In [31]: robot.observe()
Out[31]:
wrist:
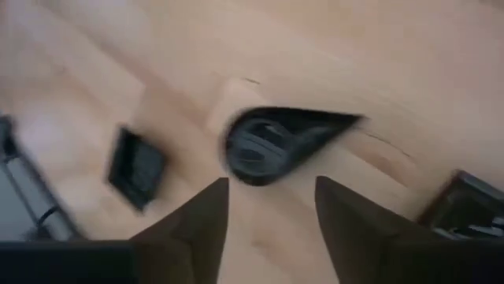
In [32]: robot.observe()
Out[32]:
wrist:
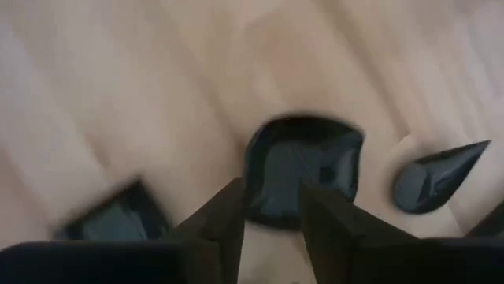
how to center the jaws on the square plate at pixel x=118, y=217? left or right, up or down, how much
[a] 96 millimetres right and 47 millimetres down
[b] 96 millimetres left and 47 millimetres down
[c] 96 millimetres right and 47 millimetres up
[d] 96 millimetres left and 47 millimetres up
[b] 96 millimetres left and 47 millimetres down
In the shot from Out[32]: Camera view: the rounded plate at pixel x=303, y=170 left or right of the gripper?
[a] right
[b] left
[a] right
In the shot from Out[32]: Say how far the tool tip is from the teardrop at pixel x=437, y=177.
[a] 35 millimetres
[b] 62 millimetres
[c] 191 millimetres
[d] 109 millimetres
[c] 191 millimetres
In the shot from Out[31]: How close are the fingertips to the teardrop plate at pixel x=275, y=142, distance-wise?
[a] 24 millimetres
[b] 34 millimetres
[b] 34 millimetres
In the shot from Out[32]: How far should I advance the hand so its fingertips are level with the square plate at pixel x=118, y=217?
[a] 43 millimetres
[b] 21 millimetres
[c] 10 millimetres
[a] 43 millimetres
